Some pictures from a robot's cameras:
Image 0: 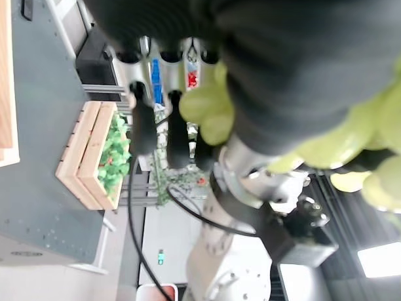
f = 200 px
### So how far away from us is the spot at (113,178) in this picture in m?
Roughly 0.900 m.

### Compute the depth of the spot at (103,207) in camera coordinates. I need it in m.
Roughly 0.922 m.

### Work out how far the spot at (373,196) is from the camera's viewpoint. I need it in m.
Roughly 0.113 m.

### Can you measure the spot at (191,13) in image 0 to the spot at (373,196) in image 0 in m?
Roughly 0.131 m.

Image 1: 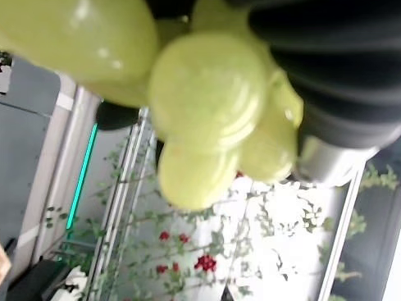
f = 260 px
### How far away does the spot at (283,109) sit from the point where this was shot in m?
Roughly 0.095 m.

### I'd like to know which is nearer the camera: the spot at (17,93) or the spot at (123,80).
The spot at (123,80).

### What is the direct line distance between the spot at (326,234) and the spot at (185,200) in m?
Roughly 1.168 m.

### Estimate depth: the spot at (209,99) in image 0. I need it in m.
Roughly 0.130 m.

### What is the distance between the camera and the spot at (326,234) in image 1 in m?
Roughly 1.067 m.

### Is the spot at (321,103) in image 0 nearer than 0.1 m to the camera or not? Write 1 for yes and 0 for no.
1

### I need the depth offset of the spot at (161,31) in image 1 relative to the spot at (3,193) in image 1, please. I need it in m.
Roughly -0.555 m.

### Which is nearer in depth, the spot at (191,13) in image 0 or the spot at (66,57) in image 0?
The spot at (191,13) in image 0.

